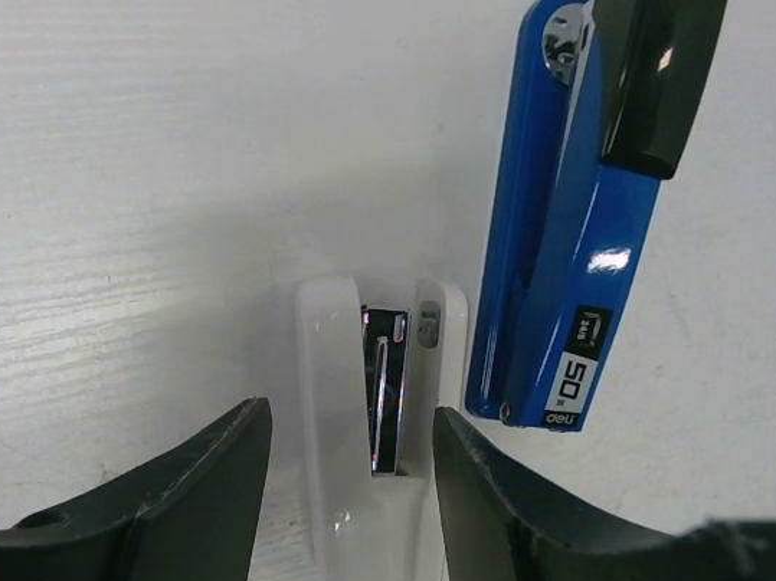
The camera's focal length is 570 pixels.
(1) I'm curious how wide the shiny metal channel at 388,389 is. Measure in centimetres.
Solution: 1.1 centimetres
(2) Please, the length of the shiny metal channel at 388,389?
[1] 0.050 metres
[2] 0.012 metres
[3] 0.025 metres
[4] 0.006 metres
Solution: [1] 0.050 metres
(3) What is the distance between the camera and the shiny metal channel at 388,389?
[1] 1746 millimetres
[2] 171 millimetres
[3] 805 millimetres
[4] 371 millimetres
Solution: [2] 171 millimetres
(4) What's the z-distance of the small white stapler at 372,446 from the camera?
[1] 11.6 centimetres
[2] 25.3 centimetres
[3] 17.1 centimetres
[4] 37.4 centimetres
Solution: [3] 17.1 centimetres
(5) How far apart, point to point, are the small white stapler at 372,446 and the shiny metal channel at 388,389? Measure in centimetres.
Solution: 1.8 centimetres
